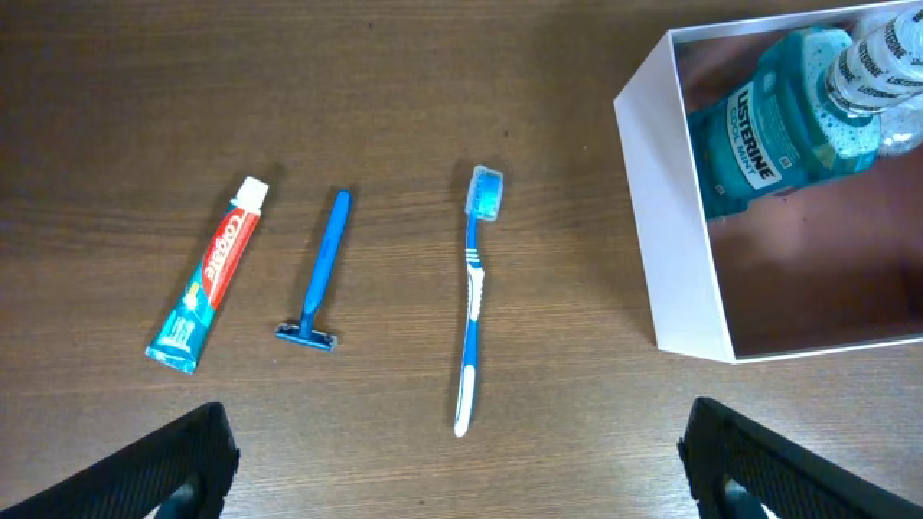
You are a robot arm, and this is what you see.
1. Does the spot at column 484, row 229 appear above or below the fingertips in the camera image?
Above
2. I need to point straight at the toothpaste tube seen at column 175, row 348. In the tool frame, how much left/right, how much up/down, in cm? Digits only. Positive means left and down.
19.7, 12.2
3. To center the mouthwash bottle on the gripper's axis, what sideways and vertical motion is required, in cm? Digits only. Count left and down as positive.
-16.0, -2.7
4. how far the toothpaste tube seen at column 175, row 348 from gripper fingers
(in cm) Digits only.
30.0
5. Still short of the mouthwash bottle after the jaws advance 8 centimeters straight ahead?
Yep
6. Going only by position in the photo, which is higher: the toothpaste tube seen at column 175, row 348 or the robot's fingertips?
The toothpaste tube seen at column 175, row 348
